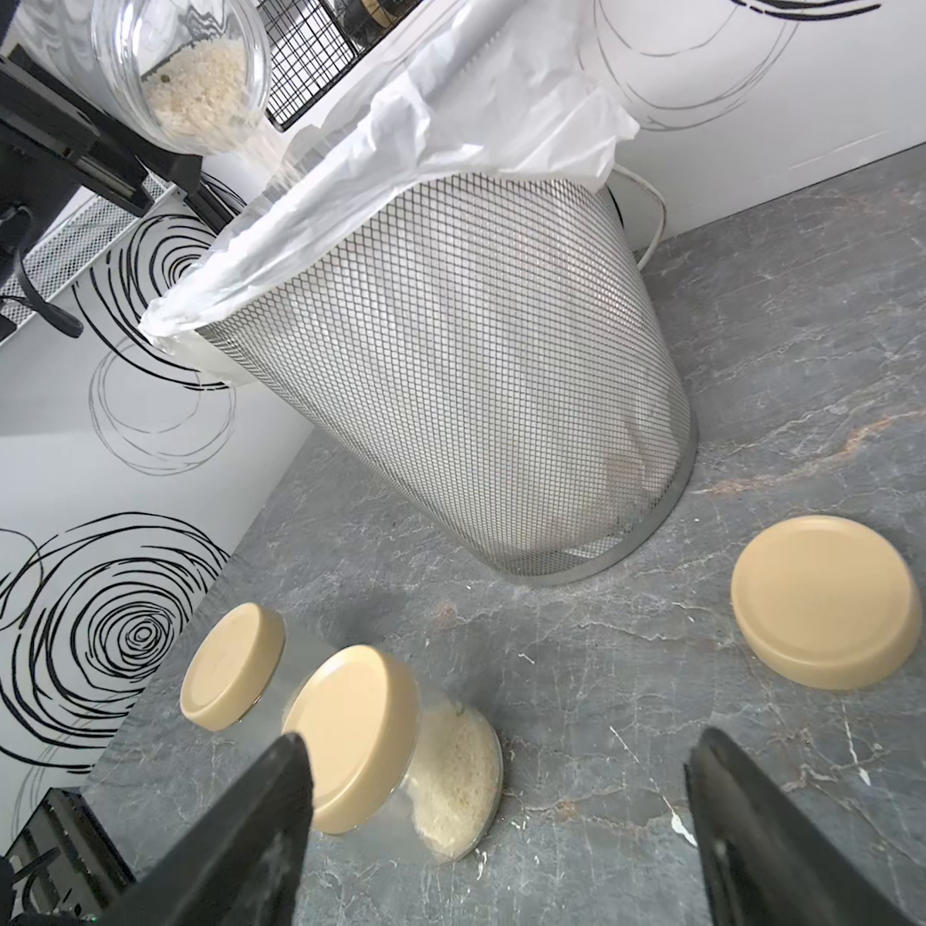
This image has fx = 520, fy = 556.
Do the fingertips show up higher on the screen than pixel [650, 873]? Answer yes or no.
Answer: yes
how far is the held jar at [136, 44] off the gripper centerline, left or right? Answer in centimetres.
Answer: 16.9 to the left
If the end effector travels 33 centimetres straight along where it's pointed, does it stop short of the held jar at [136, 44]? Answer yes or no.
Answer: no
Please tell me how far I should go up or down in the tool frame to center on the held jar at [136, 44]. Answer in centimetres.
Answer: 14.1 up
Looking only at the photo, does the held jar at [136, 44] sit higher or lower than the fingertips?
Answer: higher
